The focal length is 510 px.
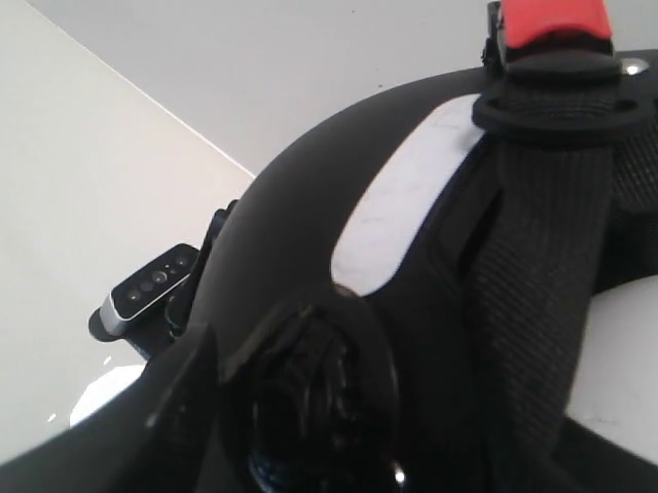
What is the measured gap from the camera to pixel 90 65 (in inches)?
32.12

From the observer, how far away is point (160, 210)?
72.6 centimetres

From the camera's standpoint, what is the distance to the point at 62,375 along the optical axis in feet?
2.006

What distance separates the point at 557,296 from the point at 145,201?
2.332ft

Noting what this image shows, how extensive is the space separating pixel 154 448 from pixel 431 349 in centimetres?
4.5

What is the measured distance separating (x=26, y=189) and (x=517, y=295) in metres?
0.763

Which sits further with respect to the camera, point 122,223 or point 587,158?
point 122,223

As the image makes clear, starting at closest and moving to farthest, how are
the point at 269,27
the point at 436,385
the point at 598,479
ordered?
the point at 598,479 → the point at 436,385 → the point at 269,27

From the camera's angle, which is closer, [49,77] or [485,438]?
[485,438]

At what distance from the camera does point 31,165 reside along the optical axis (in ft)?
2.351

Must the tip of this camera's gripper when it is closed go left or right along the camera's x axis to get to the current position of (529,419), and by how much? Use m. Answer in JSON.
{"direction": "right", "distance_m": 0.030}

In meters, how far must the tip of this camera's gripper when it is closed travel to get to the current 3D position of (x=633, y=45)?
0.492

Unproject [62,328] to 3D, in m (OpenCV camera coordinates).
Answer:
(-0.327, 0.128, 0.630)

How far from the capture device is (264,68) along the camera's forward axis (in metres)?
0.681

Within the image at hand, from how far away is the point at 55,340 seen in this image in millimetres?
624

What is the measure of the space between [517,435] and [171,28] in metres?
0.761

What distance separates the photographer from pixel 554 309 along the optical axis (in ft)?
0.261

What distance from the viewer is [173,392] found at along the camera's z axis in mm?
83

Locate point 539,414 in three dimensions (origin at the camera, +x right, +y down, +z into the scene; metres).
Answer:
(0.031, 0.028, 0.076)

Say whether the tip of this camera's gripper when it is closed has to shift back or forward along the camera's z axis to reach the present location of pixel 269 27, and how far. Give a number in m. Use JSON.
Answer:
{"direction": "forward", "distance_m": 0.517}

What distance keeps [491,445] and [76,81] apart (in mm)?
869

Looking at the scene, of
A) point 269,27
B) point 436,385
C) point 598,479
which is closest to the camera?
point 598,479

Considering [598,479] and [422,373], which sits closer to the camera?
[598,479]

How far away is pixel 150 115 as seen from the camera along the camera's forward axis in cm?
79.8

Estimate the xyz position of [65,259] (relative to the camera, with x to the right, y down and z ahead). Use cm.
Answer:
(-34.1, 4.5, 66.4)

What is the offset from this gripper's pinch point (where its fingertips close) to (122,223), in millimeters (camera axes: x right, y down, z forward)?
(-281, -34, 582)

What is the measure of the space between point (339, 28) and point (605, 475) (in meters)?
0.590
